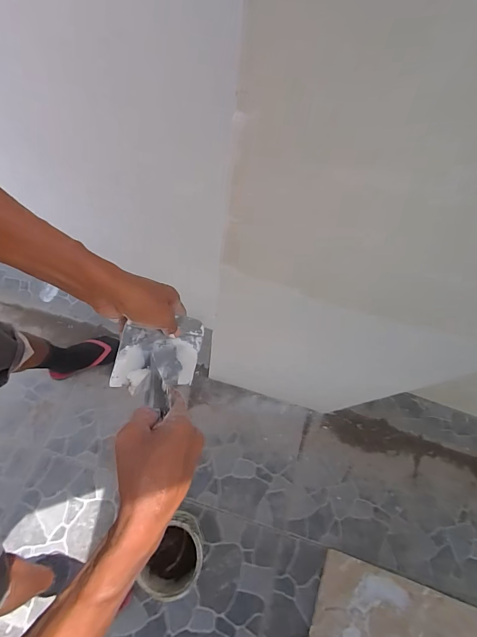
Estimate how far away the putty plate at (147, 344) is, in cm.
42.6
